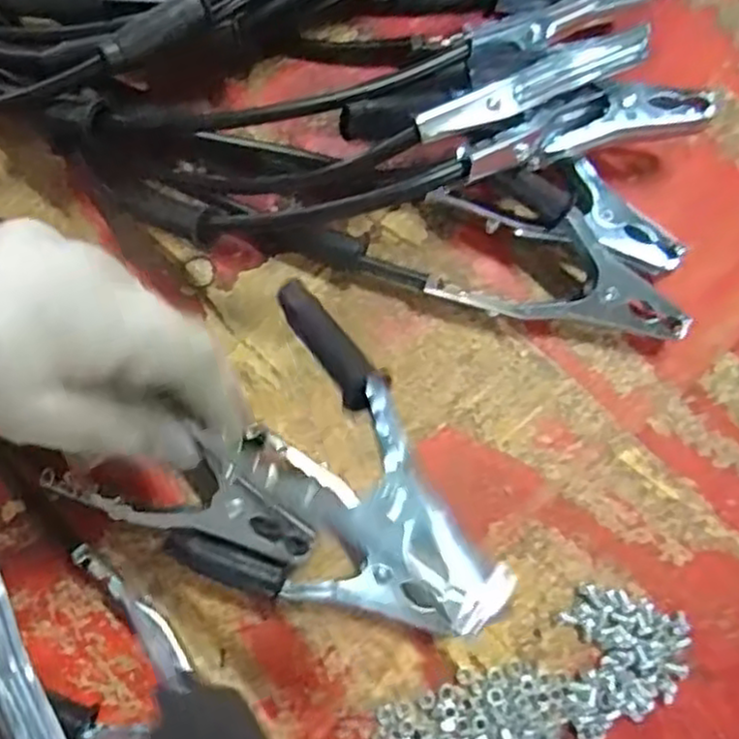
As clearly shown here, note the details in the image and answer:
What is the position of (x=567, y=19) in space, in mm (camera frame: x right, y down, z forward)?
(104, -190, 404)

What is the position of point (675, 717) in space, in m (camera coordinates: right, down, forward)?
(0.141, 0.164, 0.367)

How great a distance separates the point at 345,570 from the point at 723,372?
0.236 m

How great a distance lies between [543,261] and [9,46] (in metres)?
0.325

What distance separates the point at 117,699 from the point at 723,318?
14.89 inches

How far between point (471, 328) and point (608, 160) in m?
0.140

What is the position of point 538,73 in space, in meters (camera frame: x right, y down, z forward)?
(0.082, -0.149, 0.373)

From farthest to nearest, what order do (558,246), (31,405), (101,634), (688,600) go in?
(558,246), (688,600), (101,634), (31,405)

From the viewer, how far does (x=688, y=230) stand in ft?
1.464

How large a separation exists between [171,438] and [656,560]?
0.261m

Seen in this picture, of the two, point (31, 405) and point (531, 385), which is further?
point (531, 385)

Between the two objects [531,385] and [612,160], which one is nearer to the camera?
[531,385]

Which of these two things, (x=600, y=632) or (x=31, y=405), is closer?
(x=31, y=405)

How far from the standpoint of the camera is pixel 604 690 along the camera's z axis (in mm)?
363

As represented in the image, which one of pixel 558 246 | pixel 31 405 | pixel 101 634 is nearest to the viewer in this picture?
pixel 31 405

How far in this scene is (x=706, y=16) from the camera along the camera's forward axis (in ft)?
1.607

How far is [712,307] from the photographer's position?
0.431 meters

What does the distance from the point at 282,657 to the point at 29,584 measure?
0.131 m

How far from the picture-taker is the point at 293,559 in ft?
1.119

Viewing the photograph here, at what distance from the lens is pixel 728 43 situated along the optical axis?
48.5 centimetres

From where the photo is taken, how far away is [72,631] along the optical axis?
337mm

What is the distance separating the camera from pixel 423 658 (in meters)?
0.360

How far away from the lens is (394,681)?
35.3 centimetres
